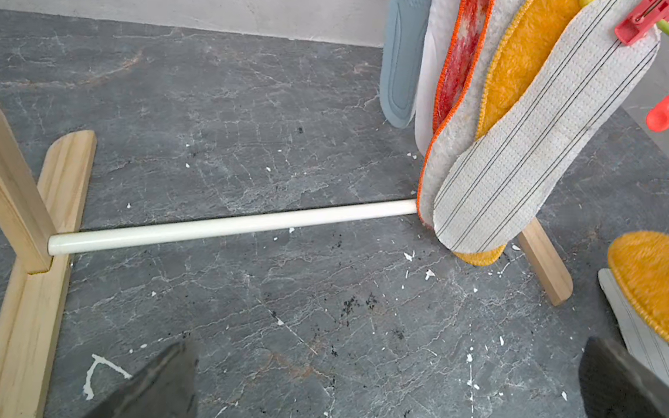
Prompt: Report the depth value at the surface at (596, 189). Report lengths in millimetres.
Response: 481 mm.

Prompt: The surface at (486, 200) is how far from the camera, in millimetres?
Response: 295 mm.

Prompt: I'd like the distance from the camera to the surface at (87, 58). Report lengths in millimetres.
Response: 443 mm.

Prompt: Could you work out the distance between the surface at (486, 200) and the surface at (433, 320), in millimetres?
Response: 110 mm.

